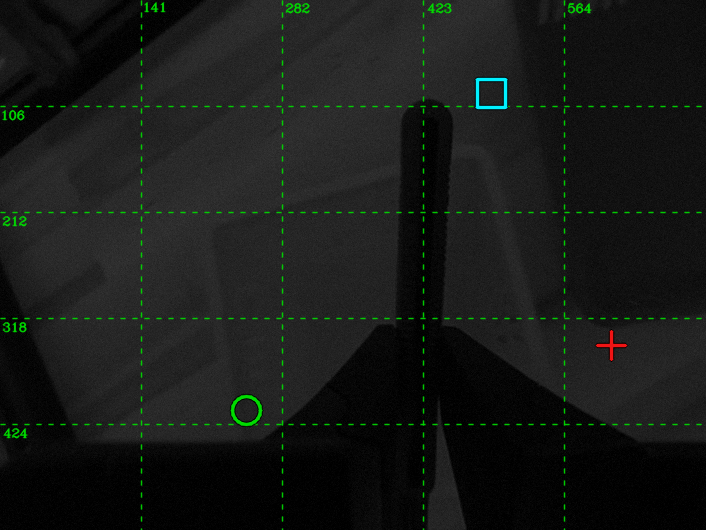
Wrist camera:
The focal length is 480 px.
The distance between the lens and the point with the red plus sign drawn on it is 19.7 cm.
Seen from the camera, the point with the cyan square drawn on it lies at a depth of 22.6 cm.
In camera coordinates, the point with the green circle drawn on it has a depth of 18.1 cm.
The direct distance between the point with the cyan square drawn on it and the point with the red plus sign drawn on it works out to 12.8 cm.
